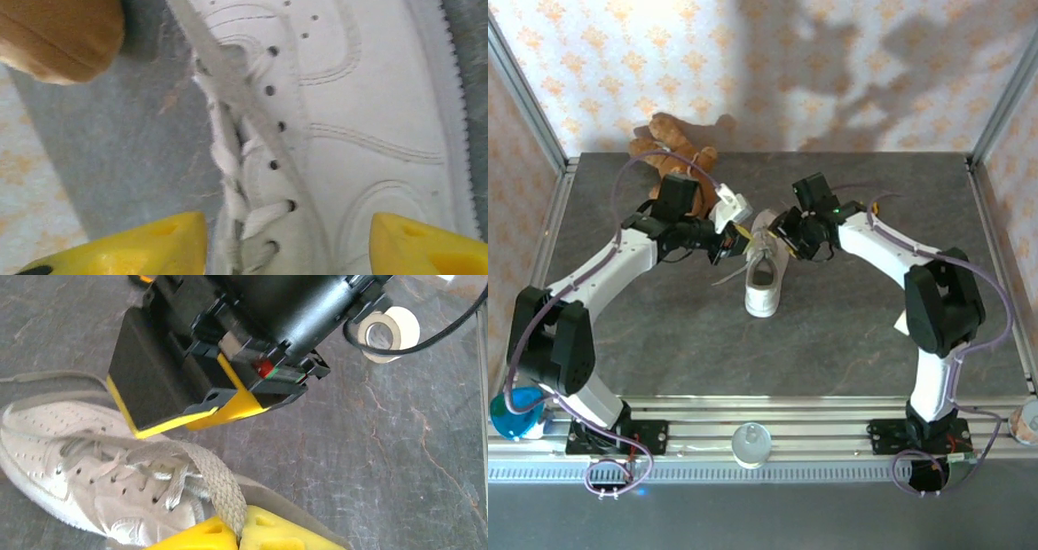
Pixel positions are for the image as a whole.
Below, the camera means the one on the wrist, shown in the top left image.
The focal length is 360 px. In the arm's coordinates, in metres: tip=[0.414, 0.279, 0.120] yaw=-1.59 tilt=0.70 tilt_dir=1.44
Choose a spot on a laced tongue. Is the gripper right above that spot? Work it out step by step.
Laced tongue: at (252, 199)
Going straight down, the gripper lands at: (366, 162)
Offset right in the image ~ -0.027 m
Offset up in the image ~ -0.011 m
Image right, in the arm's axes = (cos(yaw), sin(yaw)) = (cos(-1.59), sin(-1.59)) = (-0.019, -1.000)
Image up, in the arm's axes = (-sin(yaw), cos(yaw)) = (1.000, -0.019)
Move = offset right * image right + offset up * image up = -0.027 * (-0.019, -1.000) + (-0.011) * (1.000, -0.019) = (-0.010, 0.027) m
New position = tip + move = (0.414, 0.279) + (-0.010, 0.027) = (0.404, 0.306) m
Distance to move = sqrt((-0.010)**2 + 0.027**2) = 0.029 m
Lined up (within 0.02 m)? 0.029 >= 0.02, so no
